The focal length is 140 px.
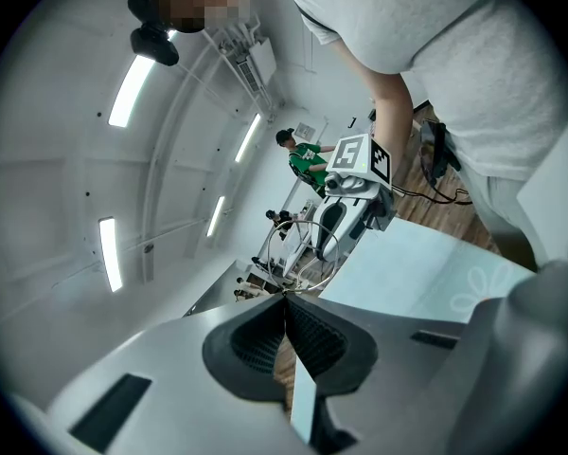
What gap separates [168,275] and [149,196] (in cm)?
244.9

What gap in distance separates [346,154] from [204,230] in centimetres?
504.4

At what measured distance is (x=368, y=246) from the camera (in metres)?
0.566

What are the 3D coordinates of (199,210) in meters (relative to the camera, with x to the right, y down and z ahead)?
(-2.491, -0.486, 3.820)

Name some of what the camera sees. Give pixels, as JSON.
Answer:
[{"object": "wire rims", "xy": [302, 270]}]

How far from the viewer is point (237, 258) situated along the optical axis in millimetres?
5320

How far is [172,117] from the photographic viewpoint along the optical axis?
64.04 inches

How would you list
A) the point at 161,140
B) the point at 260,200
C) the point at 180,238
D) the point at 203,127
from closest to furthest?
1. the point at 161,140
2. the point at 203,127
3. the point at 180,238
4. the point at 260,200

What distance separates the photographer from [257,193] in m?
4.972

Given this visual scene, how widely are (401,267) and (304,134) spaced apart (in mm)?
5451

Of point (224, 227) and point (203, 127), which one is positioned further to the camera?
point (224, 227)

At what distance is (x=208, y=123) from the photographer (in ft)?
8.235

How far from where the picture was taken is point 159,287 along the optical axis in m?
2.884

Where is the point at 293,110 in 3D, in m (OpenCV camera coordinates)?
(0.390, -4.373, 4.448)

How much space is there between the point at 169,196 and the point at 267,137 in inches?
150.94

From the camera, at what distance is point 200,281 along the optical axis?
3.840 meters

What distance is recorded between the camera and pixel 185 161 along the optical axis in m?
2.516

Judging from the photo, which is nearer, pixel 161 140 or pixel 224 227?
pixel 161 140
